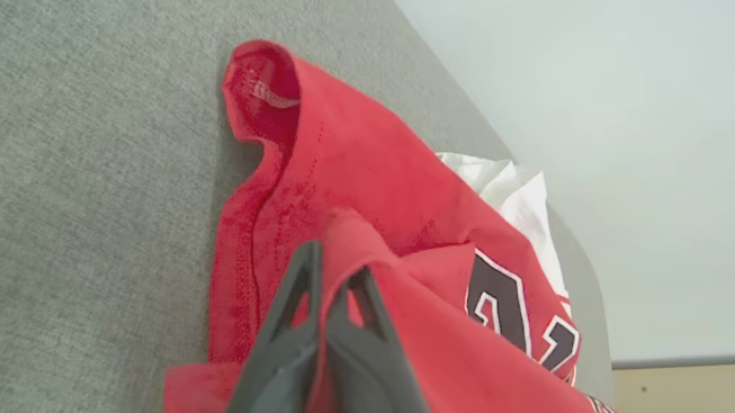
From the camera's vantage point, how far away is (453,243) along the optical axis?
0.289m

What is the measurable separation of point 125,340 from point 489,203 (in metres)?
0.231

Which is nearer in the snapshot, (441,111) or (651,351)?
(441,111)

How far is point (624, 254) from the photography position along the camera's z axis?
3.101ft

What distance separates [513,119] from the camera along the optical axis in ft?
2.345

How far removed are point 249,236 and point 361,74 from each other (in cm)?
15.1

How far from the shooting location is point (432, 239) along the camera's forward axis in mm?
282

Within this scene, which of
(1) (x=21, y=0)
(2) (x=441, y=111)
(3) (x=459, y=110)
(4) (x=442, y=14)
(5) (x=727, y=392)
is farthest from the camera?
(5) (x=727, y=392)

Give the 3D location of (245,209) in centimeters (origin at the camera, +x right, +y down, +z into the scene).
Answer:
(-4.5, 0.1, 19.8)

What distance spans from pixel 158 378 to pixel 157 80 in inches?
4.04

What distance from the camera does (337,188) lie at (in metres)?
0.228

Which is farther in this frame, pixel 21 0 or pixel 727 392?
pixel 727 392

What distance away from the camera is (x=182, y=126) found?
0.193 m

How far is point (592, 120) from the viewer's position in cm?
70.9

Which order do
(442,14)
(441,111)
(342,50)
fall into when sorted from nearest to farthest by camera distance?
(342,50) → (441,111) → (442,14)

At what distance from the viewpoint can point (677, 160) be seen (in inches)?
29.80

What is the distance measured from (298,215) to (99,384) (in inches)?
3.70

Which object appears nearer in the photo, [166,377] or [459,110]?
[166,377]

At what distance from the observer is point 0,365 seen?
0.422ft

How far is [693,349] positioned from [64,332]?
4.434 ft

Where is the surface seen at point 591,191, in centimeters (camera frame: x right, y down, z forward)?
(32.4, -2.0, 82.1)

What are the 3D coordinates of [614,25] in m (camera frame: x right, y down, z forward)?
(0.255, -0.188, 0.596)

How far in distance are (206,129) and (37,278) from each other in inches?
3.31
